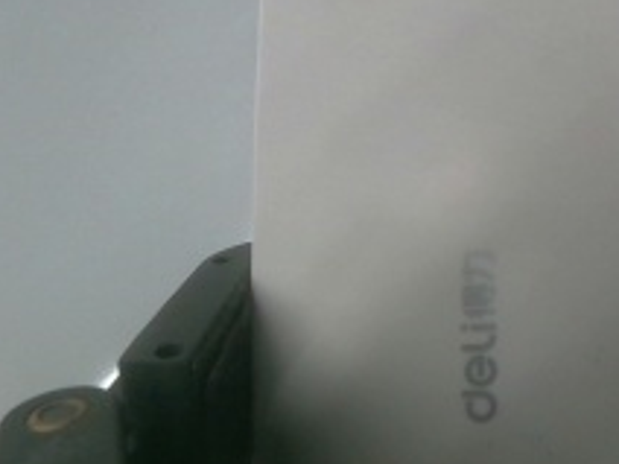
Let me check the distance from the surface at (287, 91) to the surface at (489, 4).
Approx. 31 mm

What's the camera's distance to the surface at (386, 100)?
Approx. 88 mm

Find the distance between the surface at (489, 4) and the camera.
Approx. 87 mm

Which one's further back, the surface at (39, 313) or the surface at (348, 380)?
The surface at (39, 313)

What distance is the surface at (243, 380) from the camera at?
Approx. 84 mm

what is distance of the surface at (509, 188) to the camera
Approx. 84 mm

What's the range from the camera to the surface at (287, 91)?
Approx. 90 mm

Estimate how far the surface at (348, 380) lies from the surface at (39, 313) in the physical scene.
Approx. 65 mm

